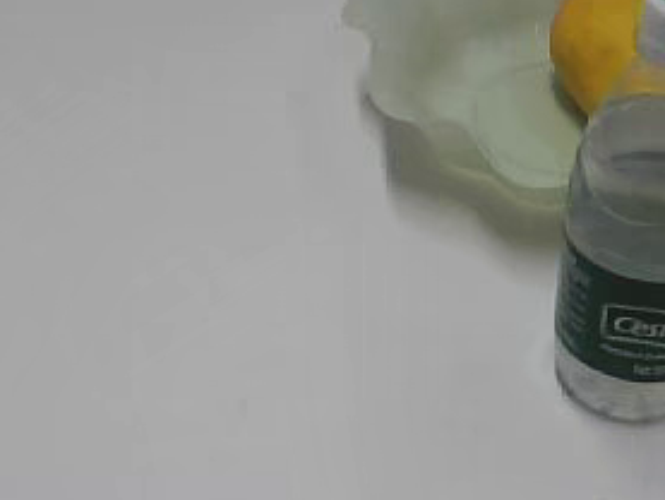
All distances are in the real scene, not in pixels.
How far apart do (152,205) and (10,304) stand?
7.7 centimetres

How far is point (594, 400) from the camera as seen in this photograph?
433mm

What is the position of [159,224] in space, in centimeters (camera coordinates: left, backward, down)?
(7.5, -52.7, -1.1)

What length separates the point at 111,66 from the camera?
2.016ft

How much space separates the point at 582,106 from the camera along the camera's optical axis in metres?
0.555

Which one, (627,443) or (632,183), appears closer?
(632,183)

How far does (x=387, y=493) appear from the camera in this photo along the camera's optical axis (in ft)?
1.371

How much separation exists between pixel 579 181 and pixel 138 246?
8.40 inches

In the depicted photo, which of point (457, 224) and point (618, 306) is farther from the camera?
point (457, 224)

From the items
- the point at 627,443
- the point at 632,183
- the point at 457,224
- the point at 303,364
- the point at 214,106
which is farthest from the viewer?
the point at 214,106

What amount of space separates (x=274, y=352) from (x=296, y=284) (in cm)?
3.8

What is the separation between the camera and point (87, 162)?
560 millimetres

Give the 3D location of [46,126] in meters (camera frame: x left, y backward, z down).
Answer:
(0.134, -0.581, -0.058)

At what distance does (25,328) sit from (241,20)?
22.9 cm

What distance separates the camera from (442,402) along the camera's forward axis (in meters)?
0.447

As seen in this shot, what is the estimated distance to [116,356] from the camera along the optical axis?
473mm

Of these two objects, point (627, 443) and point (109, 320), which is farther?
point (109, 320)

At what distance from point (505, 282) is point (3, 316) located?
0.672ft

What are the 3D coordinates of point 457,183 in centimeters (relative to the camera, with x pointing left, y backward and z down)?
(-5.7, -53.9, -3.0)

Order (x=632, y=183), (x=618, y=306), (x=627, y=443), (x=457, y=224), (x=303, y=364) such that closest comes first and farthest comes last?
(x=632, y=183), (x=618, y=306), (x=627, y=443), (x=303, y=364), (x=457, y=224)

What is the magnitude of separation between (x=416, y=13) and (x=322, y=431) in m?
0.233

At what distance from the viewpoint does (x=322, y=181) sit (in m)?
0.544

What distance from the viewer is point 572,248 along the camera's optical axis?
15.66 inches
